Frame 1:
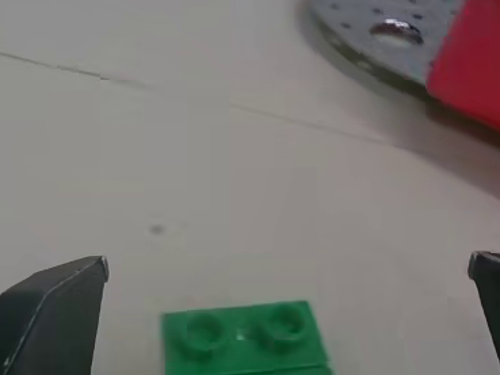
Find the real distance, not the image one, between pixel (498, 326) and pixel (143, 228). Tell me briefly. Just about 10.8 cm.
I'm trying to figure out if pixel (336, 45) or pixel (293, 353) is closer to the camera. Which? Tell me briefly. Closer: pixel (293, 353)
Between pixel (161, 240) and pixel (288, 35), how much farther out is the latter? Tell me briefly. 11.8 cm, approximately.
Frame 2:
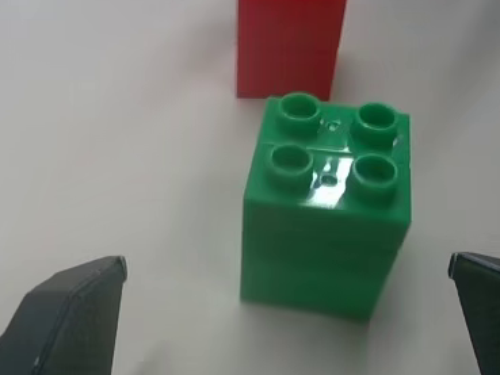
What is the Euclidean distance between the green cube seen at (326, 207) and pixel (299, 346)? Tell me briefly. Approximately 3.6 cm.
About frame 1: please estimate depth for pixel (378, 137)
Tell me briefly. About 22.4 cm from the camera.
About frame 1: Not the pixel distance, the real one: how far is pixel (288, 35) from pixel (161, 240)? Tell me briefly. Best guess: 15.7 cm.
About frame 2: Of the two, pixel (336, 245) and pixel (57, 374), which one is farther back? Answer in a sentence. Pixel (336, 245) is further.
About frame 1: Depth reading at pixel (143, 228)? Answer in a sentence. The depth is 16.7 cm.
